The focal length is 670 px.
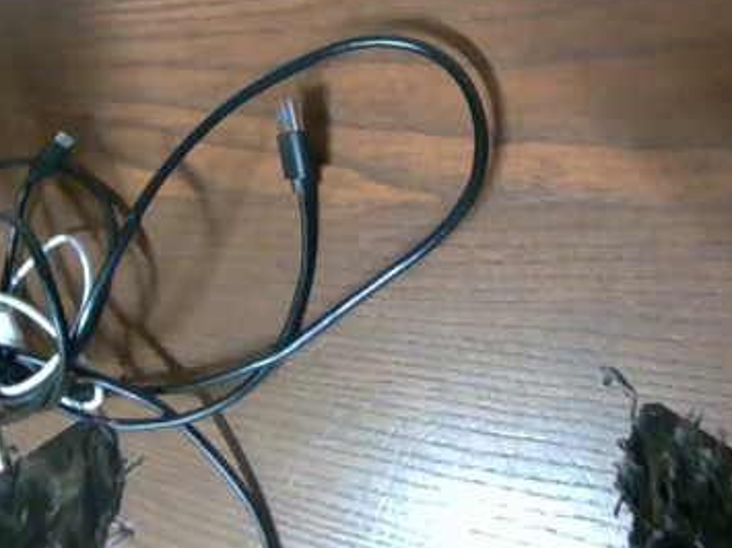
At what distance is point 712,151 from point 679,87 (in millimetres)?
22

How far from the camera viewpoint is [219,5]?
0.925 ft

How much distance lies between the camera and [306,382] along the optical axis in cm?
25.8

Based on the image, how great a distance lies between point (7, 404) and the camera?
1.059ft

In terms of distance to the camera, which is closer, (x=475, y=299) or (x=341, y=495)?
(x=475, y=299)

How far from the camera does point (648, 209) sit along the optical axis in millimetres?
203

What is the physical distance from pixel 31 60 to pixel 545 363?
11.69 inches

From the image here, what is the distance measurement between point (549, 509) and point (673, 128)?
124mm

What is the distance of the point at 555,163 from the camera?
0.710 ft

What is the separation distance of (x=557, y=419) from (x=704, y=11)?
0.433 feet

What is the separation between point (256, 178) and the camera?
270 millimetres

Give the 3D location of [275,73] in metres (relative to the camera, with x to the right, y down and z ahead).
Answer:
(-0.036, -0.081, 0.264)

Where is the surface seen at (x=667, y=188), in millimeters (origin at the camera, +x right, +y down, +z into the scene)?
(90, -26, 201)

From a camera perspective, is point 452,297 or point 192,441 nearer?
point 452,297

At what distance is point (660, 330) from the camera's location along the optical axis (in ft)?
0.66

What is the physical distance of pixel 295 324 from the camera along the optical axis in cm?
25.9

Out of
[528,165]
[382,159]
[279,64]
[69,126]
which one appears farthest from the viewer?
[69,126]

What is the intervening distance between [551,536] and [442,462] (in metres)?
0.04

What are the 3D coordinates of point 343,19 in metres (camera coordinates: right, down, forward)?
(-0.009, -0.098, 0.254)

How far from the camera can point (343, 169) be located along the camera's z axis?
0.25 m

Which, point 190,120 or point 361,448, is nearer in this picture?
point 361,448

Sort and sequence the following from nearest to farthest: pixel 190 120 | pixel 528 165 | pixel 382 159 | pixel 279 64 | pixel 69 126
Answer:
pixel 528 165, pixel 382 159, pixel 279 64, pixel 190 120, pixel 69 126

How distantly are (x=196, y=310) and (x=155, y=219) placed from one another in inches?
1.86
